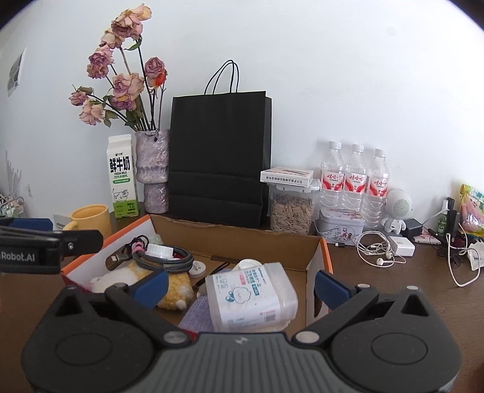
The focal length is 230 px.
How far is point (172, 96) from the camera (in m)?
0.592
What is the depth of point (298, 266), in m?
0.375
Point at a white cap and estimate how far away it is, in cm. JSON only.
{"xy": [357, 147], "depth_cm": 48.9}
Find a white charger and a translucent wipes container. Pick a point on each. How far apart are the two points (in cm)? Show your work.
White charger: pixel (402, 247), depth ≈ 41.1 cm
Translucent wipes container: pixel (256, 299), depth ≈ 19.8 cm
Offset in the image plane ≈ 34.7 cm
Depth offset = 41.1 - 19.8 = 21.3 cm
Total distance = √(offset in the image plane² + depth offset²) = √(34.7² + 21.3²) = 40.7 cm
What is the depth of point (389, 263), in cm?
39.6
